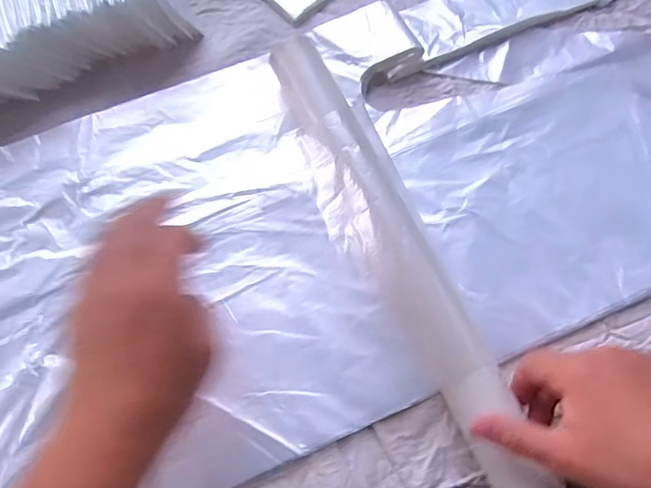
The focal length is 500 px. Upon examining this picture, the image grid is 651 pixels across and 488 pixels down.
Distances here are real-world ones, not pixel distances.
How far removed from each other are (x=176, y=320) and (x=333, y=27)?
0.30 m

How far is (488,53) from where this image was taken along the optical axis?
0.44m

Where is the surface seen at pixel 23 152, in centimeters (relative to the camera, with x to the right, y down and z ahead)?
(-23.7, -7.2, 39.8)

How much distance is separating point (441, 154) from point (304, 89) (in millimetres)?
119

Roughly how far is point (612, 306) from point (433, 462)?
16.9 centimetres

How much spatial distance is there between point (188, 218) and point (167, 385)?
166mm

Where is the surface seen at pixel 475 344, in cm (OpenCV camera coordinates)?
(9.7, 6.5, 32.0)

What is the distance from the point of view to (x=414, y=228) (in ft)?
1.12

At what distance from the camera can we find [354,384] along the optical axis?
1.091 ft

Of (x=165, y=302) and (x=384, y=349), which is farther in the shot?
(x=384, y=349)

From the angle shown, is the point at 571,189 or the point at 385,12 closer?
the point at 571,189

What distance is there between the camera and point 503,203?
0.38 metres

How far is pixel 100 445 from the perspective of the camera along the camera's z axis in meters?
0.22

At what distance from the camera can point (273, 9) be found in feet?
1.48

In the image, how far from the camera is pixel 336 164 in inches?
14.21

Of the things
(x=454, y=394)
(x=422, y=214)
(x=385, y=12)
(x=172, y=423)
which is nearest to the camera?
(x=172, y=423)

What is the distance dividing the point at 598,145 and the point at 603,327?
0.15 metres

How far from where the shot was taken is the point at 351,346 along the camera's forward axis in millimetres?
344

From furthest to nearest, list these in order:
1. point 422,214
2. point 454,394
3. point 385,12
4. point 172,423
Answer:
point 385,12 > point 422,214 > point 454,394 > point 172,423

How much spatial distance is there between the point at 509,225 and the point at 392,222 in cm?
9.8

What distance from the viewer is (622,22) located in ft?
1.47

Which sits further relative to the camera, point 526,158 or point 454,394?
point 526,158

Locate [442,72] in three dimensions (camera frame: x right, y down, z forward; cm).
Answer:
(10.1, -14.7, 43.3)
